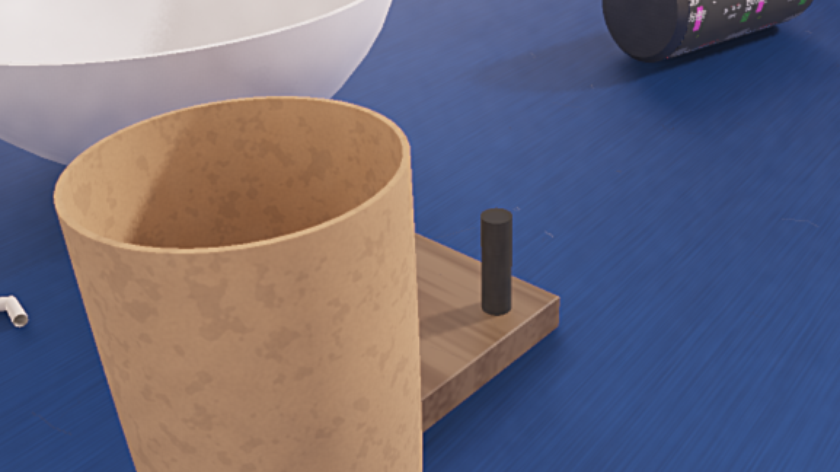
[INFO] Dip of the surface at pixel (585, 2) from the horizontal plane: 0°
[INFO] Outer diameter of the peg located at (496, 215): 0.010 meters
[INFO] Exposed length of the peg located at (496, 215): 0.034 meters
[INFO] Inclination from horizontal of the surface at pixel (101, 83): 80°
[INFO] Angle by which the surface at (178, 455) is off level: 89°
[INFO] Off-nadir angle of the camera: 59°
